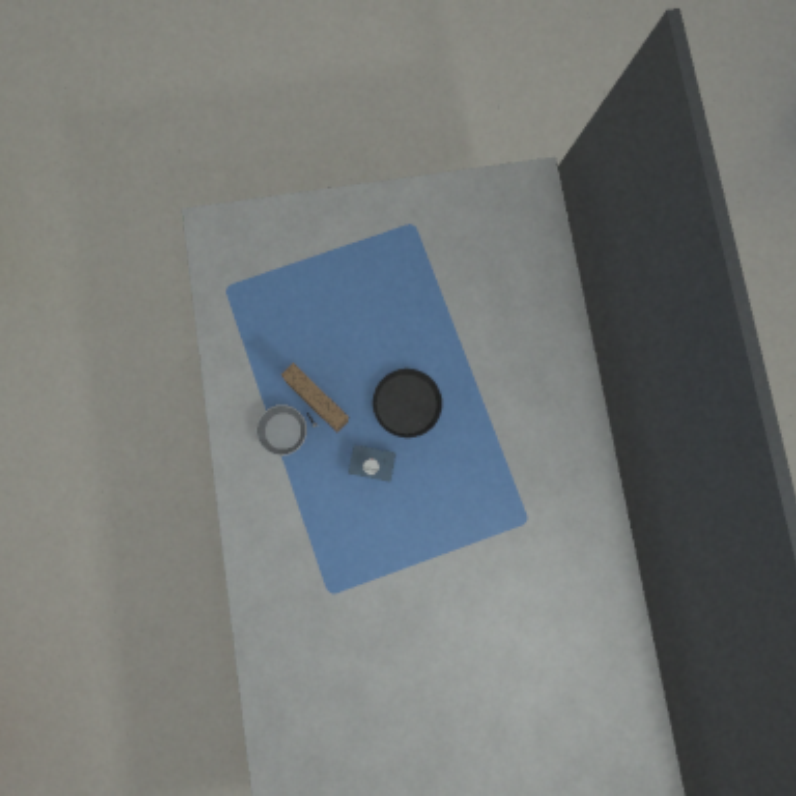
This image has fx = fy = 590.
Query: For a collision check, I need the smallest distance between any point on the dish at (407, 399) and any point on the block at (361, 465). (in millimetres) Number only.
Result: 32
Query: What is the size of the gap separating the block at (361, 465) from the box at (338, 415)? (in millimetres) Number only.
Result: 39
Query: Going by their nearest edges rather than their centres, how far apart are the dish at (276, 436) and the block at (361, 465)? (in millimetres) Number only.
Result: 92
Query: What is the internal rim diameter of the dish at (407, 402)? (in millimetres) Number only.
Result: 135
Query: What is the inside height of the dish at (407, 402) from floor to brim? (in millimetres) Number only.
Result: 19
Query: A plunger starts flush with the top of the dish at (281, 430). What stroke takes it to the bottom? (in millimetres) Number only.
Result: 29
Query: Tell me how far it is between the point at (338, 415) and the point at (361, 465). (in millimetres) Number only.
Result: 121
